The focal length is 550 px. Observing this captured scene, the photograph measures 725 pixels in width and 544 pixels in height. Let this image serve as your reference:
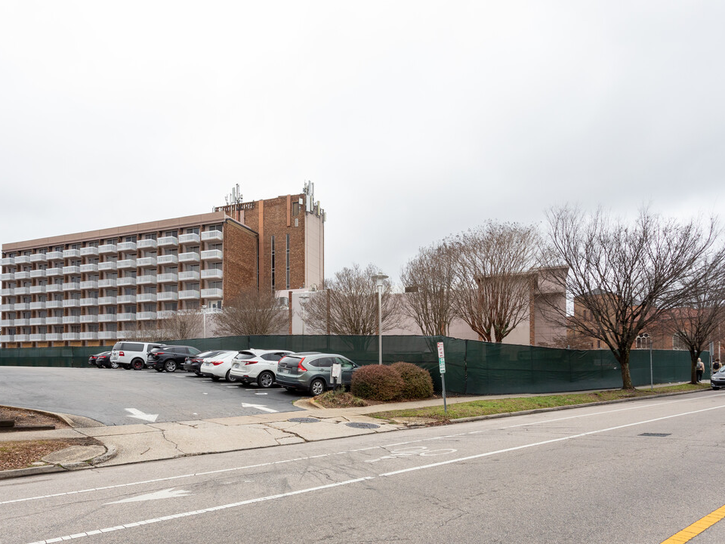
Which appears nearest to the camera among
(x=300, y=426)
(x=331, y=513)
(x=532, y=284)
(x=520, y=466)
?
(x=331, y=513)

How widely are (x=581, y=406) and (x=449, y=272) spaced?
15.2 metres

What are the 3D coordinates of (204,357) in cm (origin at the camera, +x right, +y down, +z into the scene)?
(-779, 423, 2677)

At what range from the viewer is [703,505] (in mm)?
6191

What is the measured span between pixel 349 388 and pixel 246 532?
49.4ft

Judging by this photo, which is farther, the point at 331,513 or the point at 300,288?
the point at 300,288

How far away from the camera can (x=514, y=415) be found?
17.7 metres

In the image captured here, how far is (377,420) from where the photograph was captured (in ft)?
49.5

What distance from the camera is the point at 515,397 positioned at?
842 inches

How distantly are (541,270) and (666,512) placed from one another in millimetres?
27197

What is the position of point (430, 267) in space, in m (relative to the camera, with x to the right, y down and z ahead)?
(4.51, -0.27, 36.95)

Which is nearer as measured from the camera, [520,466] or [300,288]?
[520,466]

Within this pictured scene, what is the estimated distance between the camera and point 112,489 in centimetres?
736

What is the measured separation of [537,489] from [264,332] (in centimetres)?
4414

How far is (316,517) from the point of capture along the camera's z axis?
5787mm

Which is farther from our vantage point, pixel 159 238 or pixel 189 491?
pixel 159 238

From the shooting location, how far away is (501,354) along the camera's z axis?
23.2 meters

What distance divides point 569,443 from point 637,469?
9.41 feet

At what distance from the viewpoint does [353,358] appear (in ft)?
79.2

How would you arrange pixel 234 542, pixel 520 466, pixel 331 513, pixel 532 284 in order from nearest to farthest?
1. pixel 234 542
2. pixel 331 513
3. pixel 520 466
4. pixel 532 284

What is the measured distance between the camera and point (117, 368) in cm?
3554

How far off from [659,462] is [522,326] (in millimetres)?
36807

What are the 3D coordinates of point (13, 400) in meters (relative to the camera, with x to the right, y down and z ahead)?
(-10.10, 3.71, 15.55)
